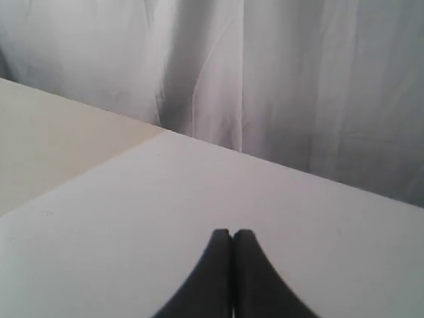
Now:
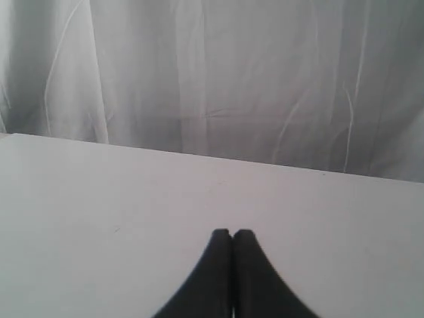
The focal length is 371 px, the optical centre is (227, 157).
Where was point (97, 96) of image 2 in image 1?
[237, 102]
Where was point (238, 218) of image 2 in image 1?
[361, 269]
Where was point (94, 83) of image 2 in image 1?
[237, 90]
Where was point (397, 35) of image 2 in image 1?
out of view
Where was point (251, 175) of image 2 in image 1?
[380, 214]
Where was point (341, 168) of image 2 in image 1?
out of view
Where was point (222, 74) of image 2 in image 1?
[365, 98]
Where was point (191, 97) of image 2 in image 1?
[328, 116]
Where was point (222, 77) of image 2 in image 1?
[365, 101]
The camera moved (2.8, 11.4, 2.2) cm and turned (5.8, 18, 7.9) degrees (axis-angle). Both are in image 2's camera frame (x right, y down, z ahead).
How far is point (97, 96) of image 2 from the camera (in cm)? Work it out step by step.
Match in image 1: (237, 102)
Lens distortion: small
Corrected for the turn = (237, 102) rotated by (-5.8, -18, -7.9) degrees = (113, 146)
Shift in y = 146 - 96 = 50 px
Pixels from centre = 146 - 157 = -11 px
Depth = (focal length · move down - pixels from centre · move ahead) / shift = (371 · 11.4 - (-11) · 2.2) / 50 = (4229.4 - (-24.2)) / 50 = 4253.6 / 50 = 85.1 cm
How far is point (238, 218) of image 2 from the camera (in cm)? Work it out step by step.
Match in image 1: (361, 269)
Lens distortion: small
Corrected for the turn = (361, 269) rotated by (-5.8, -18, -7.9) degrees = (257, 291)
Shift in y = 291 - 218 = 73 px
Pixels from centre = 291 - 157 = 134 px
Depth = (focal length · move down - pixels from centre · move ahead) / shift = (371 · 11.4 - 134 · 2.2) / 73 = (4229.4 - 294.8) / 73 = 3934.6 / 73 = 53.9 cm
